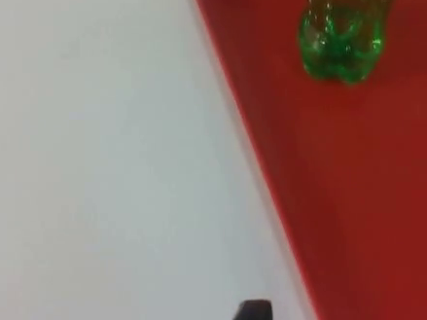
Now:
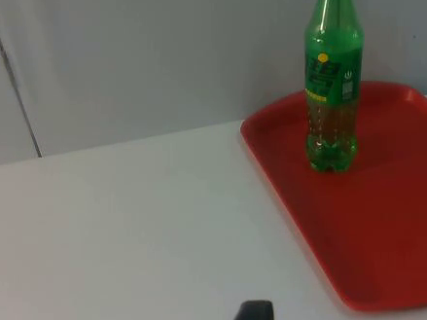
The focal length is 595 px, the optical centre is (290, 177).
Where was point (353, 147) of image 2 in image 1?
[377, 41]
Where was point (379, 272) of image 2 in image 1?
[399, 305]
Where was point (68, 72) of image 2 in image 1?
out of view
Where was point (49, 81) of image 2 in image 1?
out of view
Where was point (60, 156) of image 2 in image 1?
out of view
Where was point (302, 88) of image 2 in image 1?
out of view
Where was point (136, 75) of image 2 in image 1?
out of view
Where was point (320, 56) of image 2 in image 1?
out of view
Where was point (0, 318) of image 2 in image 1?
out of view
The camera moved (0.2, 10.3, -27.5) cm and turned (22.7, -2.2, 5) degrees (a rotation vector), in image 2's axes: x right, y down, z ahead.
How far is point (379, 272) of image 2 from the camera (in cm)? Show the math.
In image 1: (399, 305)
Lens distortion: small
Without the rotation = (399, 305) rotated by (-22.7, 2.2, -5) degrees = (471, 579)
Disparity in y = 579 - 272 = 307 px
Pixels from centre = 579 - 177 = 402 px
Depth = (focal length * move down - pixels from centre * move ahead) / disparity = (595 * 10.3 - 402 * (-27.5)) / 307 = (6128.5 - (-11055)) / 307 = 17183.5 / 307 = 56.0 cm
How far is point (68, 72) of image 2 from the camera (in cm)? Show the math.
In image 1: out of view, so can't triangulate
Depth by eye ≈ 66.2 cm
